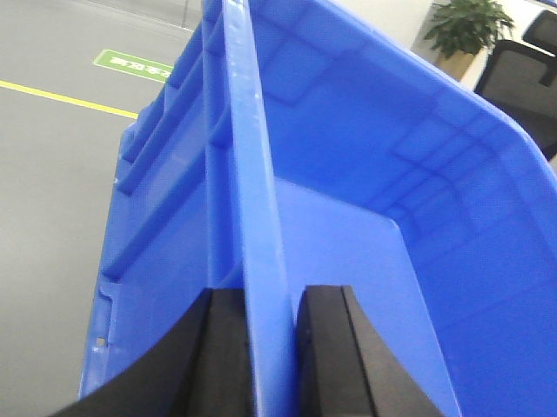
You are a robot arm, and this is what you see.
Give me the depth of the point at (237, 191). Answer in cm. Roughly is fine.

11 cm

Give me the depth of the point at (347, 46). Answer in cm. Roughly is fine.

30 cm

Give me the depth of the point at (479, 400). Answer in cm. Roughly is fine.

35 cm

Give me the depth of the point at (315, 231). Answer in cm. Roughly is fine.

39 cm

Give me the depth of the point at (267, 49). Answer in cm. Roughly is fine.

29 cm

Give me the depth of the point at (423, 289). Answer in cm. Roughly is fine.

43 cm

